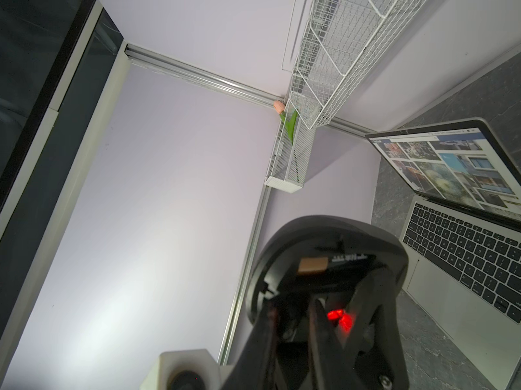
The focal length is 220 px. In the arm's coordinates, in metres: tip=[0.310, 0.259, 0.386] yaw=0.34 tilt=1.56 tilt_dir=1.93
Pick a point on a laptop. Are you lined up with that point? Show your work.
Laptop: pixel (485, 240)
Spot straight below the gripper: (291, 314)
Error right in the image ≈ -0.055 m, ignoring height (the point only appears right of the landing spot because of the viewpoint)
Error up in the image ≈ 0.239 m
Image right, in the arm's axes = (cos(yaw), sin(yaw)) = (cos(0.34), sin(0.34)) = (0.943, 0.333)
Image up, in the arm's axes = (-sin(yaw), cos(yaw)) = (-0.333, 0.943)
Move = error right * image right + error up * image up = -0.055 * (0.943, 0.333) + 0.239 * (-0.333, 0.943) = (-0.131, 0.207) m
Target = tip + move = (0.310, 0.259) + (-0.131, 0.207) = (0.179, 0.466) m
Distance to move = sqrt((-0.131)^2 + 0.207^2) = 0.245 m
Lined up (within 0.02 m)? 0.245 >= 0.02, so no
